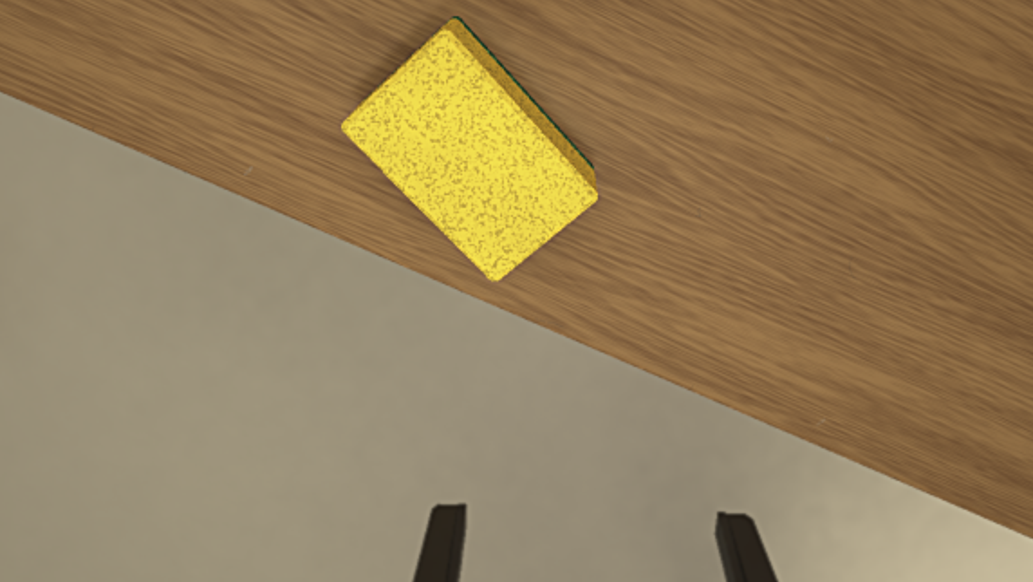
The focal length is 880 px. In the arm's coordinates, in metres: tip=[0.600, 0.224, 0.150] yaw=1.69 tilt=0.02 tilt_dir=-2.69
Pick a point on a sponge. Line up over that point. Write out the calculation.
Sponge: pixel (474, 150)
Where the gripper would land: (569, 127)
Offset right in the image ≈ -0.037 m
Offset up in the image ≈ -0.001 m
Image right, in the arm's axes = (cos(yaw), sin(yaw)) = (cos(1.69), sin(1.69)) = (-0.119, 0.993)
Image up, in the arm's axes = (-sin(yaw), cos(yaw)) = (-0.993, -0.119)
Move = offset right × image right + offset up × image up = -0.037 × (-0.119, 0.993) + (-0.001) × (-0.993, -0.119) = (0.005, -0.037) m
New position = tip + move = (0.600, 0.224) + (0.005, -0.037) = (0.605, 0.187) m
Length of the move = √(0.005² + (-0.037)²) = 0.037 m
Lined up to begin with (within 0.02 m)? 0.037 ≥ 0.02, so no
